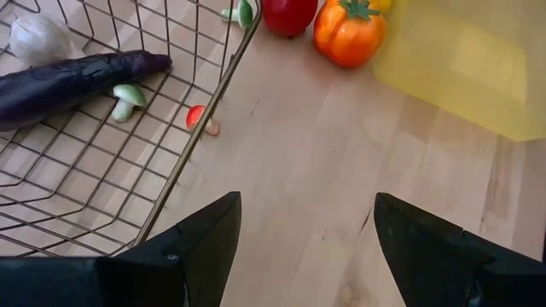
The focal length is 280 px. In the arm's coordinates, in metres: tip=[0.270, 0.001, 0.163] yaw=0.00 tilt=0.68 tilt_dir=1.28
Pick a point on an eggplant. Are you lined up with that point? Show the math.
Eggplant: pixel (77, 81)
Going straight down, the gripper lands at: (245, 226)
Offset right in the image ~ -0.157 m
Offset up in the image ~ 0.119 m
Image right, in the arm's axes = (cos(yaw), sin(yaw)) = (cos(0.00), sin(0.00)) = (1.000, 0.000)
Image up, in the arm's axes = (-sin(yaw), cos(yaw)) = (0.000, 1.000)
Move = offset right * image right + offset up * image up = -0.157 * (1.000, 0.000) + 0.119 * (0.000, 1.000) = (-0.157, 0.119) m
Target = tip + move = (0.270, 0.001) + (-0.157, 0.119) = (0.113, 0.120) m
Length of the move = sqrt((-0.157)**2 + 0.119**2) = 0.197 m
Lined up (within 0.02 m)? 0.197 >= 0.02, so no
